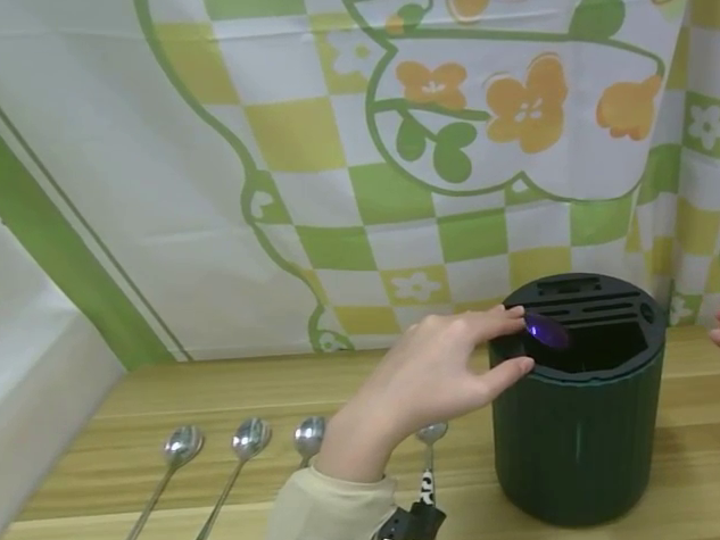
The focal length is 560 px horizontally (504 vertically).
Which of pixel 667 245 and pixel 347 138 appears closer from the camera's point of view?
pixel 347 138

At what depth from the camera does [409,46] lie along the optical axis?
1.577 ft

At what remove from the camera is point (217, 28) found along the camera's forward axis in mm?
499

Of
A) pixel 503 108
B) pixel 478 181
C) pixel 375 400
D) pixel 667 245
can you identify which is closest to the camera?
pixel 375 400

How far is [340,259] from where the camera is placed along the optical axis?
24.72 inches

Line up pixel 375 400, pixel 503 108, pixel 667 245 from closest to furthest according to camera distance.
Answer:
pixel 375 400, pixel 503 108, pixel 667 245

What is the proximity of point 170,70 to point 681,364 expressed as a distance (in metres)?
0.631

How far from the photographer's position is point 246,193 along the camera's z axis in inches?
23.41

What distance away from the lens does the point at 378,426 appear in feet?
1.165

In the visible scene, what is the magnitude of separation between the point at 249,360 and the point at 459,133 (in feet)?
1.554

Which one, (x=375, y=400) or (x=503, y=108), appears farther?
(x=503, y=108)

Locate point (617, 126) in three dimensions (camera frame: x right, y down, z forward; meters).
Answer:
(0.244, -0.157, 0.503)

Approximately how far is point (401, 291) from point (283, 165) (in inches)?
7.82

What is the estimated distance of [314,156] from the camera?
549mm

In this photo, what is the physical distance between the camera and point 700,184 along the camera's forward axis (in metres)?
0.563

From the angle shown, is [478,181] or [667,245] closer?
[478,181]

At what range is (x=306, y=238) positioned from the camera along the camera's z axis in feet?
2.024

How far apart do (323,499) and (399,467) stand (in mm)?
260

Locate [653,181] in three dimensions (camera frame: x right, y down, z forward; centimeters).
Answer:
(34.2, -12.0, 60.7)

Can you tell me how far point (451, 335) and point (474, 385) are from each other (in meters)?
0.041

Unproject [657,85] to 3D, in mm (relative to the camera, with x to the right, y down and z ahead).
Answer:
(273, -196, 478)

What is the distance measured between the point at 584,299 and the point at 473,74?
9.42 inches

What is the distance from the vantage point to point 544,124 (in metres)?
0.508
